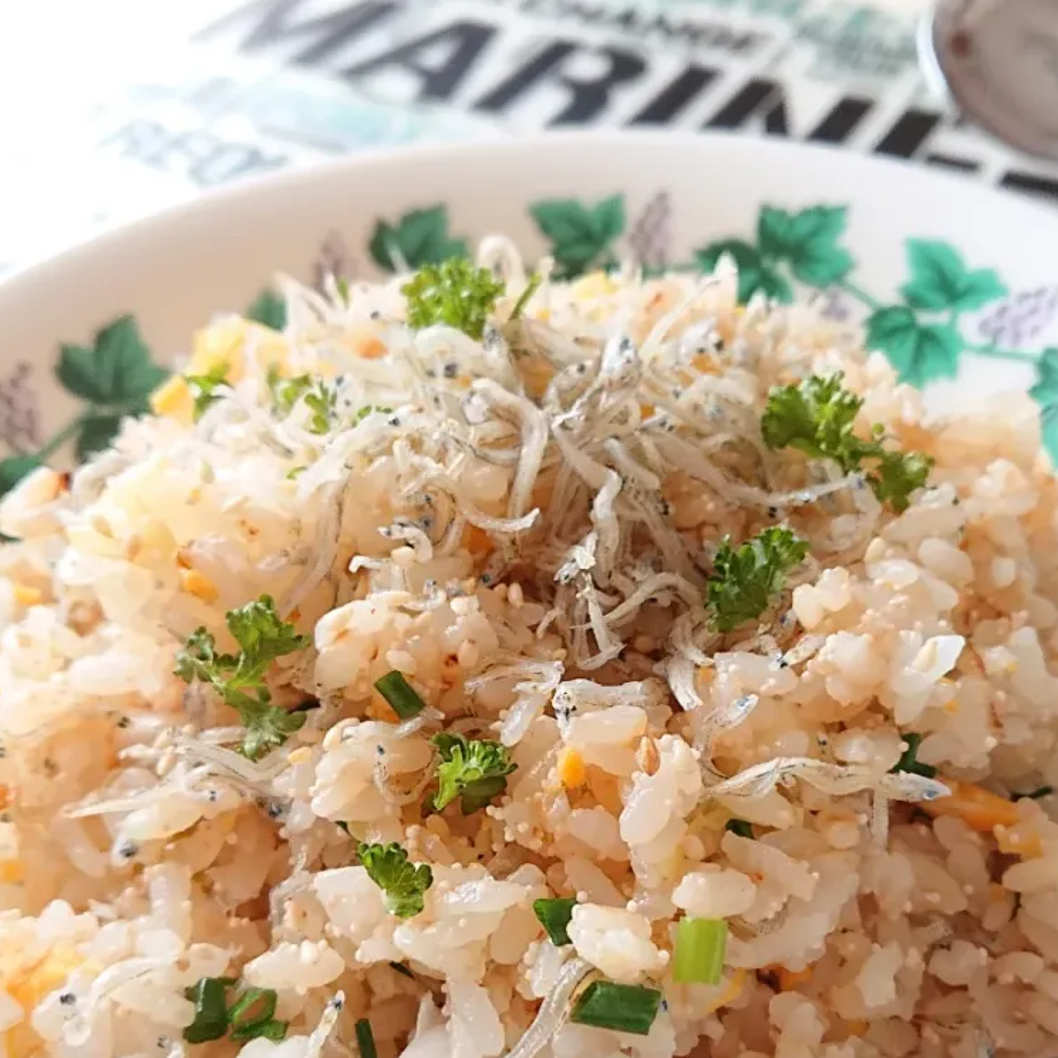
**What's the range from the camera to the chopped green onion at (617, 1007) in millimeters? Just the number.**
277

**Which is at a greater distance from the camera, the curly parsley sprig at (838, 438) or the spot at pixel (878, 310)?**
spot at pixel (878, 310)

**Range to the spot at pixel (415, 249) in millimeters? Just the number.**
413

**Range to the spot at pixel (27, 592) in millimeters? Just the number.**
344

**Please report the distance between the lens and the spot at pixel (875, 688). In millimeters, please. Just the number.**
297

